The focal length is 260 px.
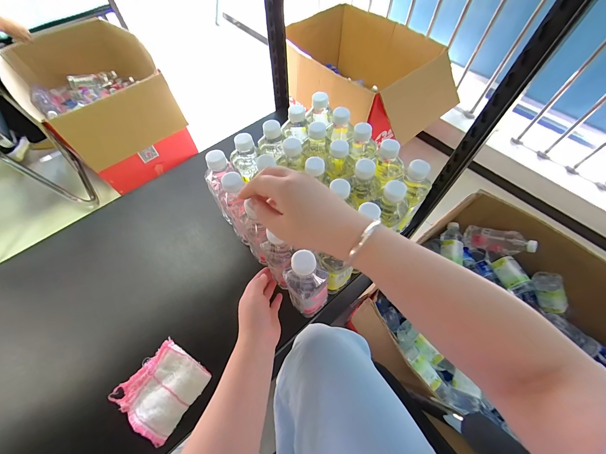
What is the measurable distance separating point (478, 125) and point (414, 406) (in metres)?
0.48

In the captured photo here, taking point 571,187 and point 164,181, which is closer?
point 164,181

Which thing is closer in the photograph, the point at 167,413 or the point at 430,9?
the point at 167,413

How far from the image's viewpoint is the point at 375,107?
1112 mm

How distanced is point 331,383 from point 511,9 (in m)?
1.39

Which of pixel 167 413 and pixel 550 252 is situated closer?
pixel 167 413

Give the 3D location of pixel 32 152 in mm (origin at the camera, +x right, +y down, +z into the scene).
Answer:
(-1466, -406, 1405)

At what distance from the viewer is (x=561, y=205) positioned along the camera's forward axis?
1.12 metres

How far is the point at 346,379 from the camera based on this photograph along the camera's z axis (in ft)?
1.38

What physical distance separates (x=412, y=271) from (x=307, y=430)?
337 millimetres

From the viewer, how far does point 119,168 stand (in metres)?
1.17

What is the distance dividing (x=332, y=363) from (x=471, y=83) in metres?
1.47

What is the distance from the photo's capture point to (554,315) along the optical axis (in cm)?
70.9

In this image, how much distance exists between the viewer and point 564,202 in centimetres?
111.2

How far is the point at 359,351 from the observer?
0.47 metres

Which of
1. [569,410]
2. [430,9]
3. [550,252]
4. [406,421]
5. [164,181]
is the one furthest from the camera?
[430,9]

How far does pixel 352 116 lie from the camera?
109.2cm

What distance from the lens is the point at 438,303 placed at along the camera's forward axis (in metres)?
0.23

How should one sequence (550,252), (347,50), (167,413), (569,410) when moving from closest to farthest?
(569,410), (167,413), (550,252), (347,50)

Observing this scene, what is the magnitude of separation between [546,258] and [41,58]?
216.7 centimetres

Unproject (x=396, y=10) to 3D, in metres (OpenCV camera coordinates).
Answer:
(0.482, -1.115, 1.341)

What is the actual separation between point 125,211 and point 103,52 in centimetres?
133.5

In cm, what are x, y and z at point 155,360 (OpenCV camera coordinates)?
(-23.4, 21.2, 41.3)
